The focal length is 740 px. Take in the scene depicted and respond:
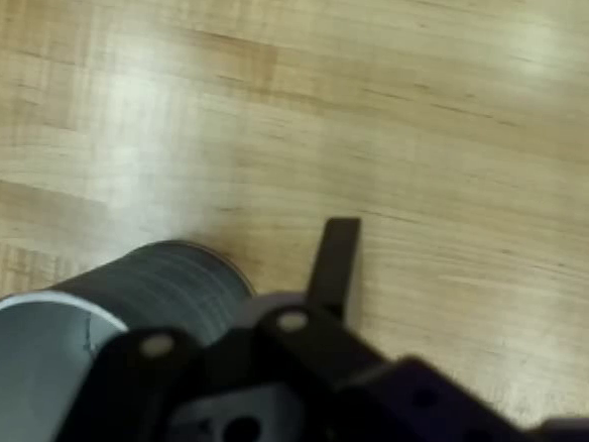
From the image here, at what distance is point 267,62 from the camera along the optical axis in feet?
0.98

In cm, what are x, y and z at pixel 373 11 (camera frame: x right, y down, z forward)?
(3.0, -8.2, 28.3)

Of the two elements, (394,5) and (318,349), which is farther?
(394,5)

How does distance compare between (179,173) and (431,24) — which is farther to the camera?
(179,173)

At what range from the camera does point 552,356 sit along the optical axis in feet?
0.92

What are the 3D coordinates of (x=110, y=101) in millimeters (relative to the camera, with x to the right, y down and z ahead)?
(-74, -50, 320)

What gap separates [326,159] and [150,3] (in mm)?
95

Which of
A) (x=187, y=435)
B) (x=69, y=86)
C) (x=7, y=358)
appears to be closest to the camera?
(x=187, y=435)

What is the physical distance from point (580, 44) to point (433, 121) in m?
0.06

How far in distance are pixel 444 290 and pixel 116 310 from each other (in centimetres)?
12.2

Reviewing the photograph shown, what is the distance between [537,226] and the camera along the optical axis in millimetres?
277

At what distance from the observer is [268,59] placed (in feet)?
0.98

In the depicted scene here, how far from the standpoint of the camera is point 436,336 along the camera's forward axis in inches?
11.55

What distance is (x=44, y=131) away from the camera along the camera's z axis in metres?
0.33

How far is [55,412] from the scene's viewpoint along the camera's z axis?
296mm

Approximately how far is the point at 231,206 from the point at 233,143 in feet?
0.08

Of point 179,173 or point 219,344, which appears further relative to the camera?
point 179,173

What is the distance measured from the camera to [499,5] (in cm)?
26.9

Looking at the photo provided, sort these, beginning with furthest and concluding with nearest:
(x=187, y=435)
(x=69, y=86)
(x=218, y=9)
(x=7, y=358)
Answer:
(x=69, y=86), (x=218, y=9), (x=7, y=358), (x=187, y=435)

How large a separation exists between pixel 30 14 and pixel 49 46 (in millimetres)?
15

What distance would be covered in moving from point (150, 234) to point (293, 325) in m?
0.22

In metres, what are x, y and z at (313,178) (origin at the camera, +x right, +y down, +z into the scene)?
(0.008, -0.017, 0.300)

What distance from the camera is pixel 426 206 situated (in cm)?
28.8
